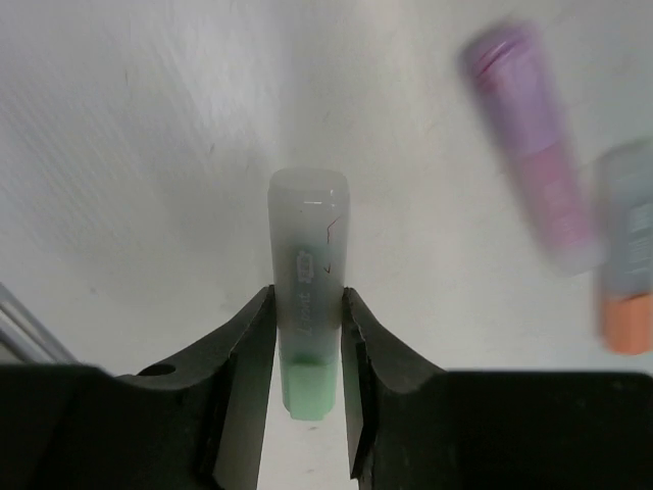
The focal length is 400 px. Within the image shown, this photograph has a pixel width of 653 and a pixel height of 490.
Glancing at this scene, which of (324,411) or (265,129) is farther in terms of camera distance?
(324,411)

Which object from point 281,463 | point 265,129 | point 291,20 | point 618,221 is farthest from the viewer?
point 281,463

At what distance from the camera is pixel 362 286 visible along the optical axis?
0.202 metres

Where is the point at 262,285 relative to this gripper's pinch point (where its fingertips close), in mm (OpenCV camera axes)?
(-26, 1, 51)

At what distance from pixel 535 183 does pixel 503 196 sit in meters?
0.014

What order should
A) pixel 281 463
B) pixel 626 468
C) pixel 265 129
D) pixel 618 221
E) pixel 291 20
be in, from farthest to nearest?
pixel 281 463 → pixel 618 221 → pixel 265 129 → pixel 291 20 → pixel 626 468

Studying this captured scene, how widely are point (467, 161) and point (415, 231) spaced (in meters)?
0.038

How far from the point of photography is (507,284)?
203 millimetres

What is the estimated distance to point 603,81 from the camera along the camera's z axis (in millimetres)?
151

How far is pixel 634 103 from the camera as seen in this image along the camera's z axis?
0.511 feet

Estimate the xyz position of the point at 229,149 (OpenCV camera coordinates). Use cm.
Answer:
(-4.0, -4.1, 16.3)

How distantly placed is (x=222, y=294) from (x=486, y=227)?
132mm

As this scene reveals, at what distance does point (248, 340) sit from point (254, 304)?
29mm

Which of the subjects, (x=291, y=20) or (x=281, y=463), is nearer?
(x=291, y=20)

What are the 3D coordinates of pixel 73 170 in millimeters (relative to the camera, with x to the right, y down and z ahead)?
(-107, -34, 167)

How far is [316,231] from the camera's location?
0.123m

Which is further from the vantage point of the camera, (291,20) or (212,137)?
(212,137)

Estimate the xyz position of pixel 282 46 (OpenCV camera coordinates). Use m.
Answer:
(-0.016, -0.074, 0.143)

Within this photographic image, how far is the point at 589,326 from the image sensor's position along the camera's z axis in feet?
0.723

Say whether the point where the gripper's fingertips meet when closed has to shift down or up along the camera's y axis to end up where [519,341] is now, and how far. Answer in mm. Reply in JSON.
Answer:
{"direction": "down", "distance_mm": 35}

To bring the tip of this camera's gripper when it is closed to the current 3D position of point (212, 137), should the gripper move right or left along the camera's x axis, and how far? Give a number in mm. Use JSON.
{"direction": "left", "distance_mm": 40}

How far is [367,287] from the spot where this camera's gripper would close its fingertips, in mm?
60

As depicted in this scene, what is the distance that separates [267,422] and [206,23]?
22.7cm

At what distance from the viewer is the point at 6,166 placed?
165mm

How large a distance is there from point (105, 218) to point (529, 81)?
186 millimetres

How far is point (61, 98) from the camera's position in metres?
0.151

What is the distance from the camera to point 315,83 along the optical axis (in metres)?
0.150
